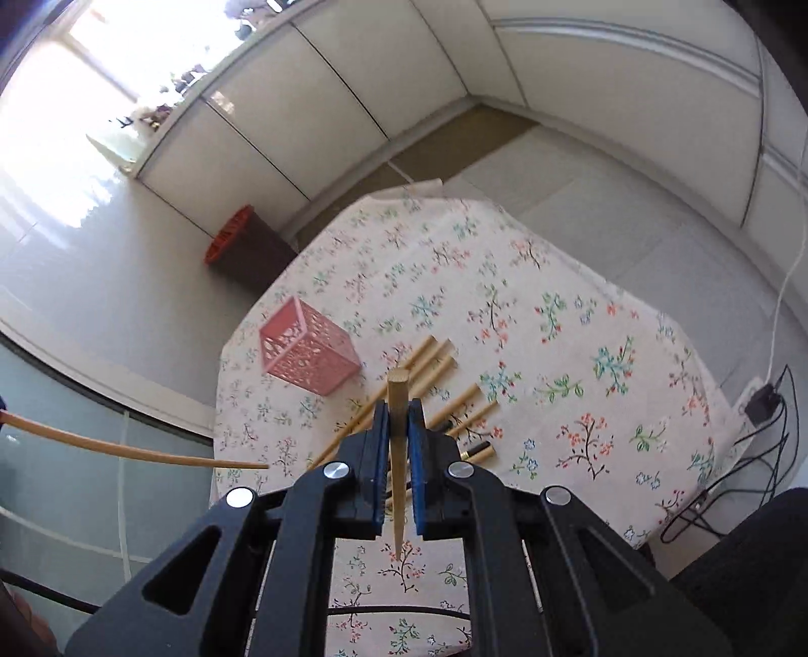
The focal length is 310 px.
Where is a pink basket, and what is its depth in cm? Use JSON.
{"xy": [308, 354], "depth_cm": 33.6}
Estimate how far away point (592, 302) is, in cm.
26.4
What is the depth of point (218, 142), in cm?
82.7
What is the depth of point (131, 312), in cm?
58.7
